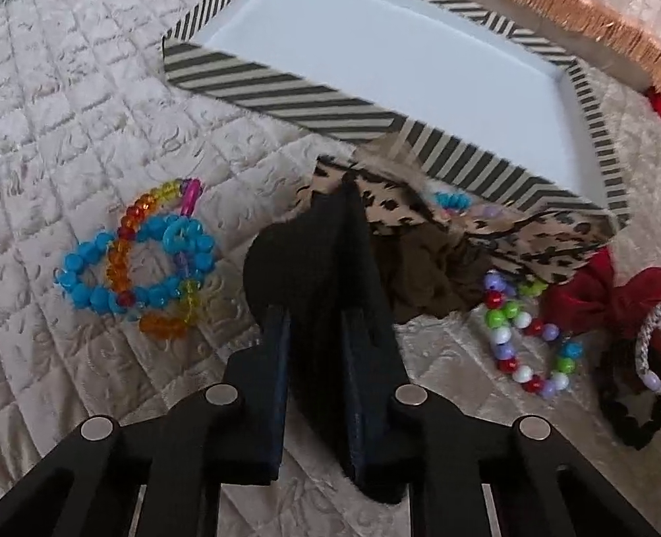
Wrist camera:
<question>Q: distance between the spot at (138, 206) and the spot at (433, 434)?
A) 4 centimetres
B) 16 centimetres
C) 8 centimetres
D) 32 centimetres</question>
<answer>B</answer>
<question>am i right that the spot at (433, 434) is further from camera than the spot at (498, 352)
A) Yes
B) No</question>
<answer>B</answer>
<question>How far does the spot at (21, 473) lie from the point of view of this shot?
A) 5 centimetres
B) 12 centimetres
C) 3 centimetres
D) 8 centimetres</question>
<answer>B</answer>
